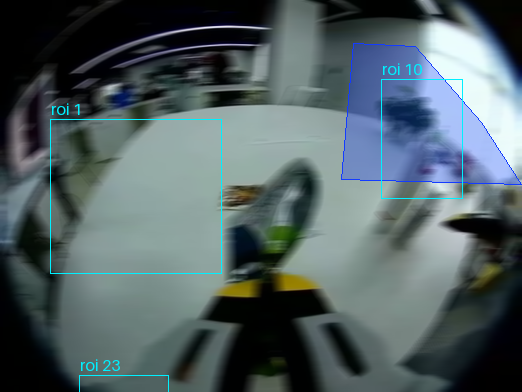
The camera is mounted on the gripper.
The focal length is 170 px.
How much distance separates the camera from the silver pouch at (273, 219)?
About 4.5 inches
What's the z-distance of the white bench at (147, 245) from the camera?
About 8.0 inches
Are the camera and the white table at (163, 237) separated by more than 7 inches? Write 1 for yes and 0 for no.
1
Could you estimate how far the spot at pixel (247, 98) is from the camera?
About 117.0 inches
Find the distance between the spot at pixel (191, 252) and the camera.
About 8.2 inches
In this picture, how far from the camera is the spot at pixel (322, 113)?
About 37.1 inches
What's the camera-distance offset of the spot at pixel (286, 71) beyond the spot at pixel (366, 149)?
About 66.3 inches
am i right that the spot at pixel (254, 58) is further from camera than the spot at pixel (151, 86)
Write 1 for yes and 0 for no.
1
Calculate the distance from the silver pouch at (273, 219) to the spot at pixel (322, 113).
About 41.0 inches
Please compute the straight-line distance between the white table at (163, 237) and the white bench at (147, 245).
About 1.2 inches
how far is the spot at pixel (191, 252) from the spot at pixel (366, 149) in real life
About 25.1 inches
